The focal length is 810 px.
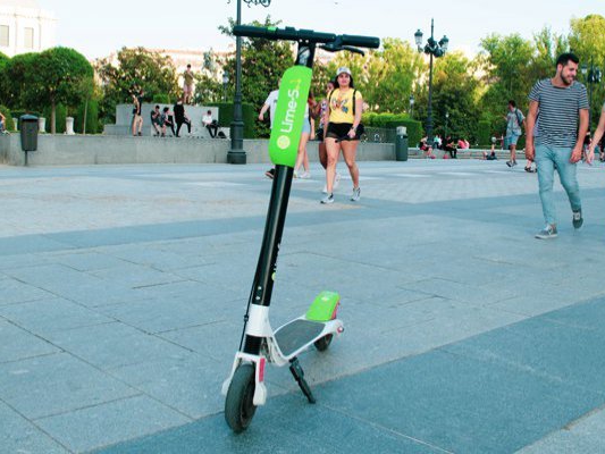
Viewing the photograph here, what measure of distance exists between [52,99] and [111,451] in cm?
6367

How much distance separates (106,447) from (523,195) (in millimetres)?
11309

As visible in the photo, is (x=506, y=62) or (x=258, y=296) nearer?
(x=258, y=296)

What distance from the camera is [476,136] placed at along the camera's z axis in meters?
74.7

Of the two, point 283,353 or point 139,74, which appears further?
point 139,74

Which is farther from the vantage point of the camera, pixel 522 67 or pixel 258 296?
pixel 522 67

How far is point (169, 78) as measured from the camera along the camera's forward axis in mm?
71742

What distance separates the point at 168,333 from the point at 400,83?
76.9 metres

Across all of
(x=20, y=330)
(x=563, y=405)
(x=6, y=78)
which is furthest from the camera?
(x=6, y=78)

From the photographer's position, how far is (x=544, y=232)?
814 cm

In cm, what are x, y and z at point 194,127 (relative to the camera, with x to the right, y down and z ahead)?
(-443, -408, 3334)

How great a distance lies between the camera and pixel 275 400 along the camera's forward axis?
3.25 meters

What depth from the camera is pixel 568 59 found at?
783cm

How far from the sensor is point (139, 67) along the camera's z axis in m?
69.7

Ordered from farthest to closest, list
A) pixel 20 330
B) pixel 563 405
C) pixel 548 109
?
pixel 548 109 → pixel 20 330 → pixel 563 405

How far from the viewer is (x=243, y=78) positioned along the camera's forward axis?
197ft

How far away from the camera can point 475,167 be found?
23.5m

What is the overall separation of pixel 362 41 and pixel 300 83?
34 cm

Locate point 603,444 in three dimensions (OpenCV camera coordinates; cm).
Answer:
(106, 76, 285)

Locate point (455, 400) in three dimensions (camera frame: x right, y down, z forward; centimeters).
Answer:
(62, 70, 328)

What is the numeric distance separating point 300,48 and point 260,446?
148 centimetres

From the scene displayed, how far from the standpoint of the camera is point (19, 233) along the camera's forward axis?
745 cm

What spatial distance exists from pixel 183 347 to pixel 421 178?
13614 mm
